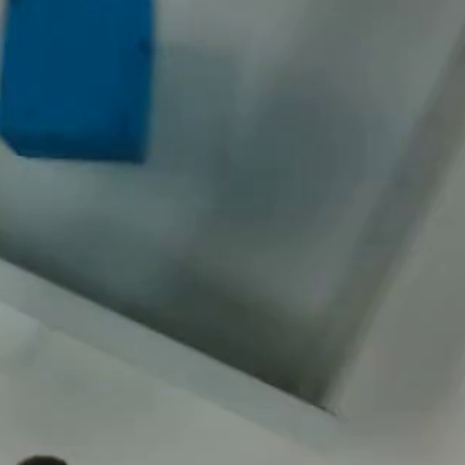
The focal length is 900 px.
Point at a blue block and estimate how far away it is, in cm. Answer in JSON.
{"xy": [76, 42], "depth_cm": 29.7}
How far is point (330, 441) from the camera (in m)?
0.328
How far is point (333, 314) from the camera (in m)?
0.338
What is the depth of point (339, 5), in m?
0.360
